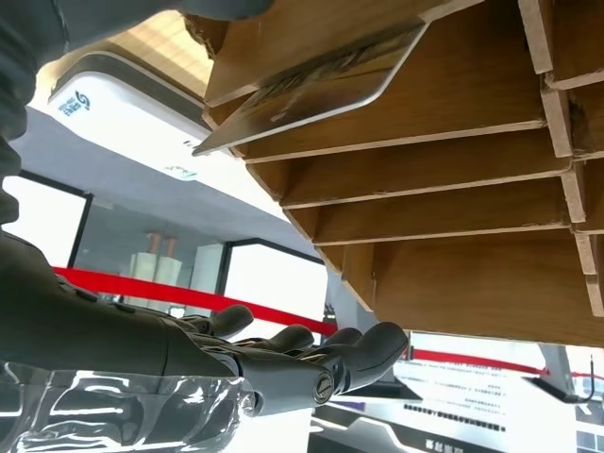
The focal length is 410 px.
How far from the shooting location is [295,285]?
4020 mm

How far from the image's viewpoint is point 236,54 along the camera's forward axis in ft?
0.447

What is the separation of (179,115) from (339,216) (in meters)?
0.146

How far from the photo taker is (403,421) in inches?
311.77

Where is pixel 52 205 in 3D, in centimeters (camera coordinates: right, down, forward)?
(-182.6, -15.5, 292.4)

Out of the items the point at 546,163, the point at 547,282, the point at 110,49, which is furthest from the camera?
the point at 110,49

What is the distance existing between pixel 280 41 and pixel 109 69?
16.1 centimetres

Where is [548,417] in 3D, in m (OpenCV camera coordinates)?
(3.955, 3.069, 6.489)

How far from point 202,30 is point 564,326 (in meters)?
0.175

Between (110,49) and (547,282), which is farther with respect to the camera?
(110,49)

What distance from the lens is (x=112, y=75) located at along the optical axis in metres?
0.237

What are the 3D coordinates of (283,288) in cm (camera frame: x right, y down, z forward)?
(-18.0, 59.6, 391.7)

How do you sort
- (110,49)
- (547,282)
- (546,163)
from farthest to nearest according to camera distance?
(110,49), (547,282), (546,163)

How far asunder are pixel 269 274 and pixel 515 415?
558.4cm

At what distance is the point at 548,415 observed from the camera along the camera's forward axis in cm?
649.6

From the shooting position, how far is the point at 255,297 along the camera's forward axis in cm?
366.9

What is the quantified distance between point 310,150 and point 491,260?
102 millimetres

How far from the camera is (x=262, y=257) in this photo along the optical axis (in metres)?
3.740

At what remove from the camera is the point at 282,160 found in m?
0.171

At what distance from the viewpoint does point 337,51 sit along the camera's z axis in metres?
0.107

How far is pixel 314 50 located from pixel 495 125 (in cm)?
5.3

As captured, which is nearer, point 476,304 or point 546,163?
point 546,163
